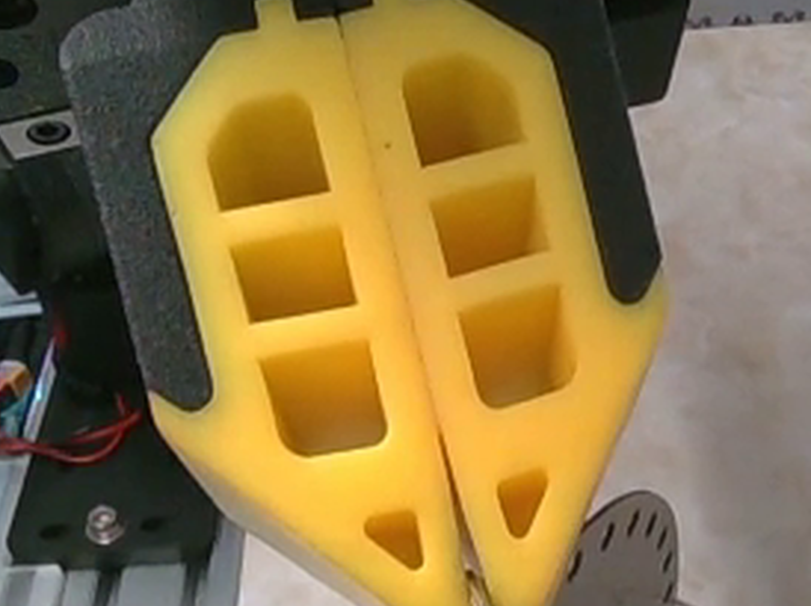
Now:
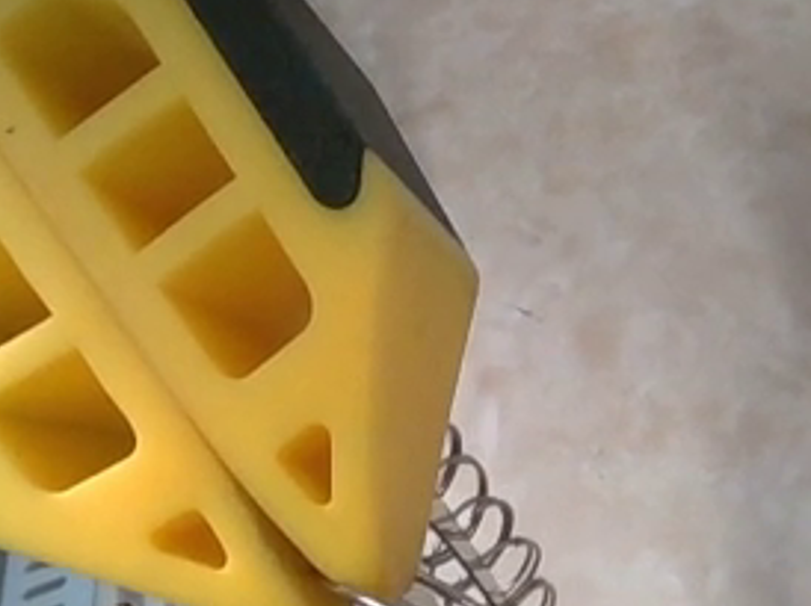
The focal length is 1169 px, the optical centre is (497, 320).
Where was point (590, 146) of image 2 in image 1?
hidden
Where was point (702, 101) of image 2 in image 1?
hidden
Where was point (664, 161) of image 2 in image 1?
hidden
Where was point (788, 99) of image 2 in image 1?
[730, 329]
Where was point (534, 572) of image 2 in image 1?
out of view
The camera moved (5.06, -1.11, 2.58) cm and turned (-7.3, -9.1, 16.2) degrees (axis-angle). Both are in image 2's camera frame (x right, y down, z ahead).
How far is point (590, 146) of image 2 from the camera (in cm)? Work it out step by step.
Match in image 1: hidden, so can't triangulate
Estimated depth ≈ 44.6 cm
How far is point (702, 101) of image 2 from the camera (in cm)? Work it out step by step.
Match in image 1: hidden, so can't triangulate
Estimated depth ≈ 44.0 cm
